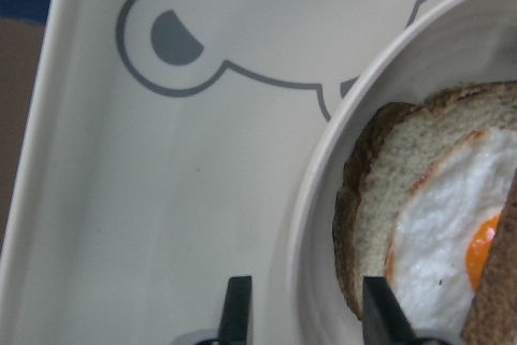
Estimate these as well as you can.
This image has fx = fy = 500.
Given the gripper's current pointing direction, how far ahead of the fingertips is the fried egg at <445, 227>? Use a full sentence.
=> The remaining forward travel before the fingers are even with the fried egg at <445, 227> is 0.015 meters.
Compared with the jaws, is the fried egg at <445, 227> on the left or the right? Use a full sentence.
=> Compared with the jaws, the fried egg at <445, 227> is off to the right.
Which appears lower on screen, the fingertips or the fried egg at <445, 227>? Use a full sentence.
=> The fingertips are lower in the picture.
